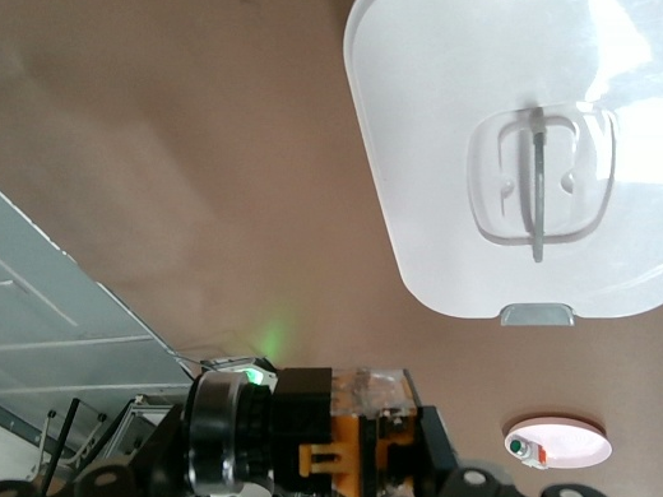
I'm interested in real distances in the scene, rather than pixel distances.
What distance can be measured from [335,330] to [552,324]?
423 mm

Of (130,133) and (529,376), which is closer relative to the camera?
(130,133)

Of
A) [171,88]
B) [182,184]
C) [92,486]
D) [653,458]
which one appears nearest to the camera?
[92,486]

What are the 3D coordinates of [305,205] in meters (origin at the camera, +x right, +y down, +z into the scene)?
(-0.033, -0.054, 0.629)

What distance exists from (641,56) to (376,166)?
0.583ft

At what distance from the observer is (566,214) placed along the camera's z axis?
0.367m

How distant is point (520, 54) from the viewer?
0.290 metres

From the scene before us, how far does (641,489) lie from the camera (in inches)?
39.75

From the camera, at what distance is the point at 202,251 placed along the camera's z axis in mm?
741

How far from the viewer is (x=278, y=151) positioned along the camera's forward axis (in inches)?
22.68

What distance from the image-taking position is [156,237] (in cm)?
74.1

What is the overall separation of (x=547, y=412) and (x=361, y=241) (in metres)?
0.501

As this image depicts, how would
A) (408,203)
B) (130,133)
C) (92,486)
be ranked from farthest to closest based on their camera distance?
(130,133) → (408,203) → (92,486)

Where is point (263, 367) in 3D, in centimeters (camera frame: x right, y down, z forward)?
(-13.1, 23.1, 95.3)

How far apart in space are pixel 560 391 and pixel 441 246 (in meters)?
0.542

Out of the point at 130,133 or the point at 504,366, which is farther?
the point at 504,366

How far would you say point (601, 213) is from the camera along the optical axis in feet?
1.183

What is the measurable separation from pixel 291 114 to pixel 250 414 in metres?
0.446

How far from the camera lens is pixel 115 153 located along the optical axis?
633 millimetres

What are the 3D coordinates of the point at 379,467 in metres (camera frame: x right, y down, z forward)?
(0.012, 0.056, 0.126)

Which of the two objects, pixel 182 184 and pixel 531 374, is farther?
pixel 531 374

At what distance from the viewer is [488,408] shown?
894 millimetres

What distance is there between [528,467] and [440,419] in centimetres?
106.4
